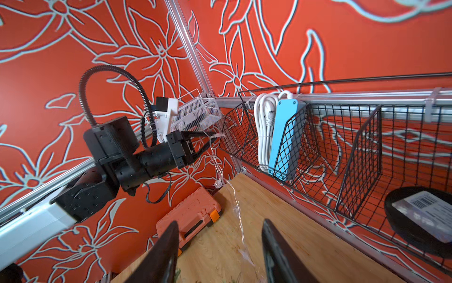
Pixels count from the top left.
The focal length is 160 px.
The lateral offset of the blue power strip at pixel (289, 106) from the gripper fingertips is 13.9 cm to the right.
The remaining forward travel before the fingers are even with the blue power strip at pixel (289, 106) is 25.8 cm.
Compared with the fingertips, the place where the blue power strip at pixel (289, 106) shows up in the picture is higher.
